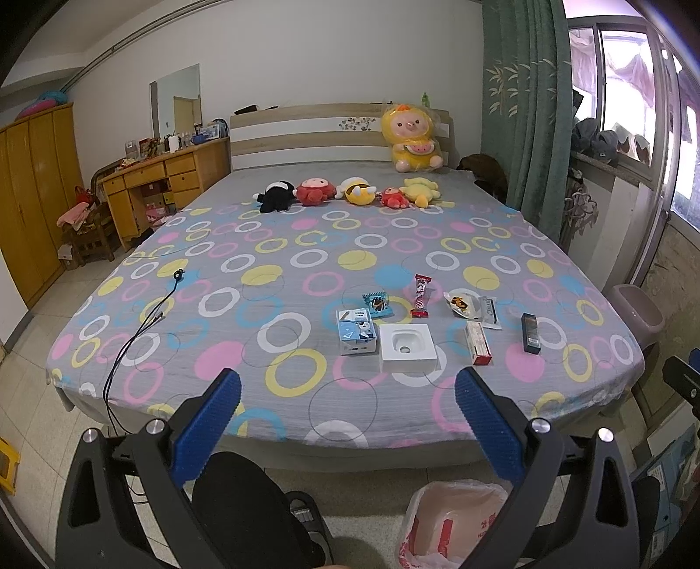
Would turning the camera left swing it away from or toward the red-white box located at (478,342)?

away from

Which border of the frame, right or left, lies nearest the dark box located at (530,333)?

right

After spinning the image half a turn, is the red-white box located at (478,342) on the right-hand side?

no

To slide the dark box located at (530,333) away from the centre of the photo, which side of it should you push on, right or left?

left

